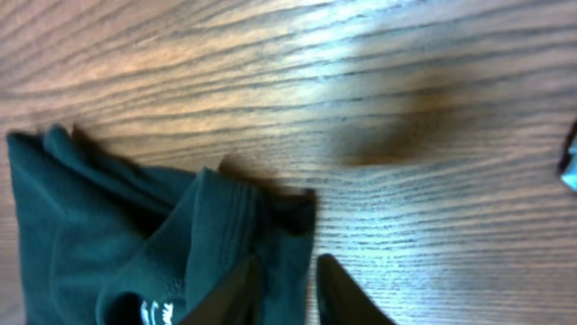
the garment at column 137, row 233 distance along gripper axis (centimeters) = 4.3
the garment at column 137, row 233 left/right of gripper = left
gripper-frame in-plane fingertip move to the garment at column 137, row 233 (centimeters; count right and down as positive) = [-7.3, 2.1]
